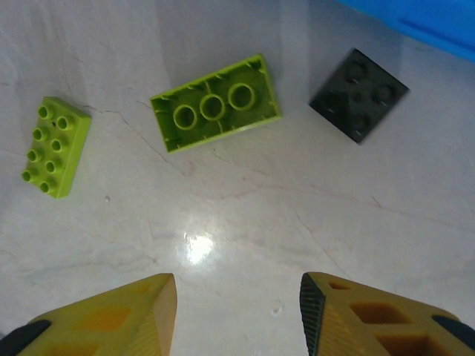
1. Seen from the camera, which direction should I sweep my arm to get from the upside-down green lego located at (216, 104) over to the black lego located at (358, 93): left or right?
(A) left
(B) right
B
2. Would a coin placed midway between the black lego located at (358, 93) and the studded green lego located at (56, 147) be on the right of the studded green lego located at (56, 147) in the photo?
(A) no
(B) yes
B
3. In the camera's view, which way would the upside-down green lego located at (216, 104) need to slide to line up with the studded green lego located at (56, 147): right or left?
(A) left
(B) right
A
